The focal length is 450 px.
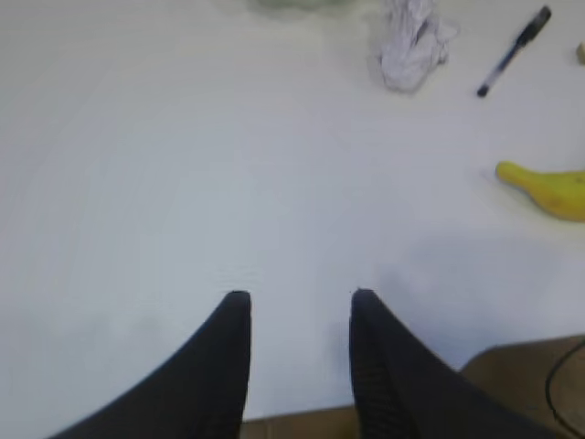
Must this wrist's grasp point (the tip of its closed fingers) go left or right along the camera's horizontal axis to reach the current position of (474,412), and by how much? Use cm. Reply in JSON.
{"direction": "right", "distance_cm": 2.4}

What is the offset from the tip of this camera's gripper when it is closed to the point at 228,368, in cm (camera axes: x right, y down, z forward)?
(-1.5, 0.0, -3.3)

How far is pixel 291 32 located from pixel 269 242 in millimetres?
241

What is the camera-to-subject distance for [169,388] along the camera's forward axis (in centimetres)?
7.4

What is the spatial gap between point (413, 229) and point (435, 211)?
2.5 cm

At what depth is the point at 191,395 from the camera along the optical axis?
7.2 centimetres

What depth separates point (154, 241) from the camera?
36.5 centimetres

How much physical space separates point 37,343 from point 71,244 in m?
0.08

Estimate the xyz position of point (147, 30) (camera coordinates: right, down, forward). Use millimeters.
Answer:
(-155, -186, 484)

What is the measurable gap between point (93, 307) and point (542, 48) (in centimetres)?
47.3

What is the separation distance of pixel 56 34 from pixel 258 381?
16.53 inches

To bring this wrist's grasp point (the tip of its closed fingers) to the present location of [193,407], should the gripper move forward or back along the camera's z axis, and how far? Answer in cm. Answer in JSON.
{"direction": "back", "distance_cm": 5.2}

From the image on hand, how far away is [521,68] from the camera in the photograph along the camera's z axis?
1.440 ft

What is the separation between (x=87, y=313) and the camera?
0.34 metres

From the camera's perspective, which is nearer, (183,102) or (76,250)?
(76,250)

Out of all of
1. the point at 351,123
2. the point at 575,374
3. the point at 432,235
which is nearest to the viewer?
the point at 575,374

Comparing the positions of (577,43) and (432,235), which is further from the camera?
(577,43)

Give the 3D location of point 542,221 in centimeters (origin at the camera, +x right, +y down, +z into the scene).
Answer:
(19.9, 1.4, 36.1)

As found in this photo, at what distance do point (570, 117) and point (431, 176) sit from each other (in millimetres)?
145

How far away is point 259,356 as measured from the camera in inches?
12.63

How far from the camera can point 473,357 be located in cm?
31.6

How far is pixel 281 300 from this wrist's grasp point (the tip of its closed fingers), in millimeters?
222

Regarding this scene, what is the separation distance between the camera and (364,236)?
1.183ft

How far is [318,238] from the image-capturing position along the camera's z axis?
361 mm

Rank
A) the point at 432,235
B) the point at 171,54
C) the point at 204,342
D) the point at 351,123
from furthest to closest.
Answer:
the point at 171,54 → the point at 351,123 → the point at 432,235 → the point at 204,342

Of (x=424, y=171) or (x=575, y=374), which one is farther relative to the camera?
(x=424, y=171)

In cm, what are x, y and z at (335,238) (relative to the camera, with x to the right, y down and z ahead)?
(3.4, 2.7, 36.1)
